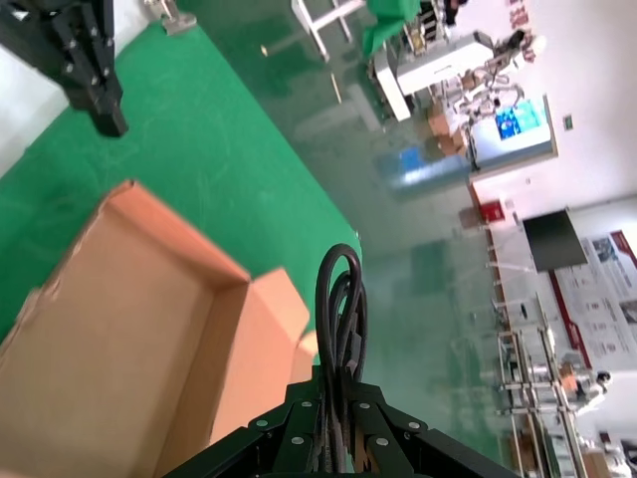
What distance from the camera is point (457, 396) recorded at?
360.5cm

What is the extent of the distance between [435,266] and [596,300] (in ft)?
8.64

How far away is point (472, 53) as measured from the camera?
12.974ft

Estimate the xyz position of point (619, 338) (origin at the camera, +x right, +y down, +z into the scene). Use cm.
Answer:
(370.6, 120.6, 477.3)

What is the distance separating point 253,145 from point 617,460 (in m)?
5.23

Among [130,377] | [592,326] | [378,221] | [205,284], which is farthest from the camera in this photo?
[592,326]

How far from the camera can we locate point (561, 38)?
5.28 meters

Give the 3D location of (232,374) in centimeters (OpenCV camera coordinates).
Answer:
(-9.2, 14.0, 40.6)

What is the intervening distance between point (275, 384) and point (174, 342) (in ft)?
0.54

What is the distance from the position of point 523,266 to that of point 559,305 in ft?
2.64

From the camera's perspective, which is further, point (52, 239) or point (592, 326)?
point (592, 326)

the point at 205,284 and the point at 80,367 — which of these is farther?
the point at 205,284

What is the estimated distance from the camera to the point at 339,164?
3.17m

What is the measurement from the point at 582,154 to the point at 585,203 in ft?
2.89

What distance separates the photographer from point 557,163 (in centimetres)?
616.1

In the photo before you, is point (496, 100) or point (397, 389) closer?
point (397, 389)

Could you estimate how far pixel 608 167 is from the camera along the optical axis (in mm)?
5985

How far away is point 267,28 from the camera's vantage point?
108.04 inches

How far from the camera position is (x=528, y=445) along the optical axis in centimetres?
421.6

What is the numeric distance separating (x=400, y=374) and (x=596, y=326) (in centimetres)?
371.4

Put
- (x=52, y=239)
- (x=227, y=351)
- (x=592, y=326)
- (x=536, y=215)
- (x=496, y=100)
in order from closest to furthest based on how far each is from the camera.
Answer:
(x=52, y=239) < (x=227, y=351) < (x=592, y=326) < (x=496, y=100) < (x=536, y=215)

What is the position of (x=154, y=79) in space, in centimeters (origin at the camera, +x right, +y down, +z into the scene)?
(-21.0, -20.5, 49.1)

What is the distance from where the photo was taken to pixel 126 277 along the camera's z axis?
389 mm
